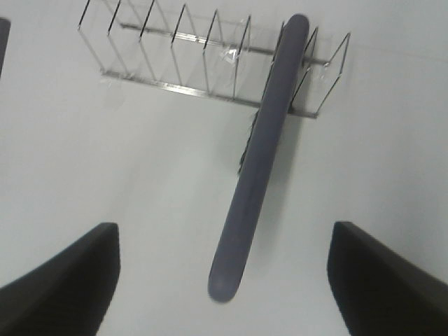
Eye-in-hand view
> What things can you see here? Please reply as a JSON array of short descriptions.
["long dark grey rod-like object", "metal wire rack", "pale surface", "dark gripper parts at the bottom corners", "part of a dark object at the left edge"]
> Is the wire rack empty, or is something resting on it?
A long dark grey object is resting on it.
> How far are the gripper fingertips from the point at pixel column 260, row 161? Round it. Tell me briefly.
9 inches in a straight line.
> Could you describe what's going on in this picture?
A long, dark grey rod-like object with rounded ends leans across a metal wire rack on a plain, pale surface. Dark, blurry shapes that look like parts of the gripper show at the two bottom corners, and part of another dark object shows at the left edge.
